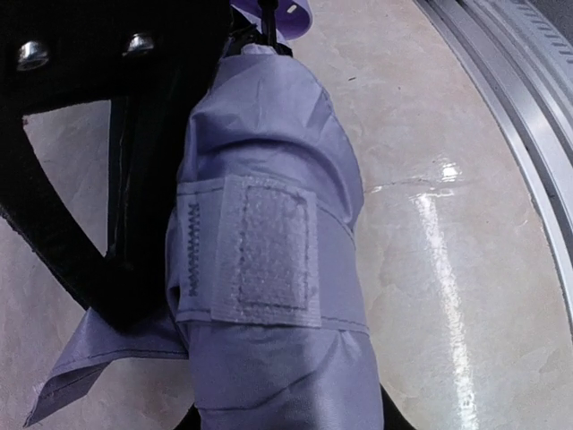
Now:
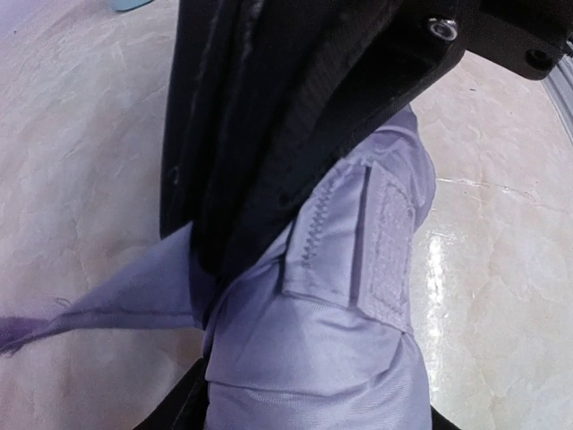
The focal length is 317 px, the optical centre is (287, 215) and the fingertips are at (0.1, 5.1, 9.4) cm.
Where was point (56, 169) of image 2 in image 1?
[28, 285]
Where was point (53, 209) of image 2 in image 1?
[37, 320]
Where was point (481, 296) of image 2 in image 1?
[375, 308]
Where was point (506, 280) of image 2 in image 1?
[402, 286]
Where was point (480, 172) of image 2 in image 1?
[363, 177]
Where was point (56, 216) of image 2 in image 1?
[41, 325]
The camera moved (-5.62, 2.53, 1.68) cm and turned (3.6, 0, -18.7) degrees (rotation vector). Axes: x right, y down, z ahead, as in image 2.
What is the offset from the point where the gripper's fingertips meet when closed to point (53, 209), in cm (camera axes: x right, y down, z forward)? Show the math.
Match in image 1: (37, 320)
Lens distortion: too large to triangulate
Depth by eye: about 13.5 cm
Right of the camera: about -12.3 cm
Down from the camera: about -0.3 cm
From the fingertips = (right, down, depth) - fingertips = (-12.3, -0.3, 13.5) - (0.1, 5.1, 9.4) = (-12.4, -5.4, 4.1) cm
Between the fingers? no
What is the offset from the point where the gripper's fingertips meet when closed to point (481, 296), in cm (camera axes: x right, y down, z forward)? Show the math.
Match in image 1: (375, 308)
Lens distortion: too large to triangulate
Depth by eye: about 10.7 cm
Right of the camera: about 7.7 cm
Down from the camera: about 3.2 cm
From the fingertips = (right, down, depth) - fingertips = (7.7, 3.2, 10.7) - (0.1, 5.1, 9.4) = (7.6, -1.9, 1.3) cm
Between the fingers? no
